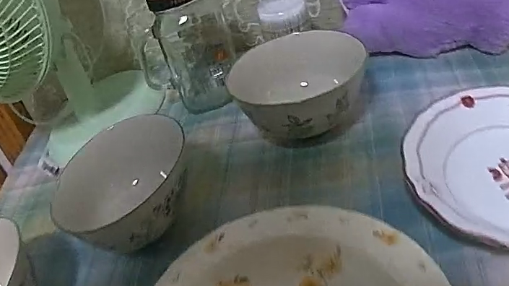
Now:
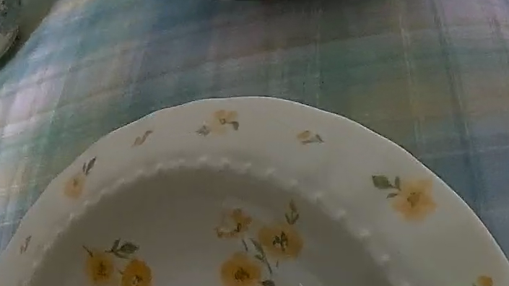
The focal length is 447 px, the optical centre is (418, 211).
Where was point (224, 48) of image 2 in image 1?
[489, 284]
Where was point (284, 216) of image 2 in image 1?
out of view
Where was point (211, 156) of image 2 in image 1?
out of view
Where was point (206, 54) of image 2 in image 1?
out of view
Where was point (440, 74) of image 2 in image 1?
out of view
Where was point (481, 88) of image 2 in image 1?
out of view
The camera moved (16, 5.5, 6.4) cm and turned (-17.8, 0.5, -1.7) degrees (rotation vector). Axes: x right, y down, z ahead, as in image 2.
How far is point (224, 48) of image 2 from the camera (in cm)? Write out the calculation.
Match in image 1: (489, 284)
Lens distortion: too large to triangulate
Estimated depth ≈ 23.5 cm
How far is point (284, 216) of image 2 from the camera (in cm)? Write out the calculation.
Match in image 1: out of view, so can't triangulate
Estimated depth ≈ 12.2 cm
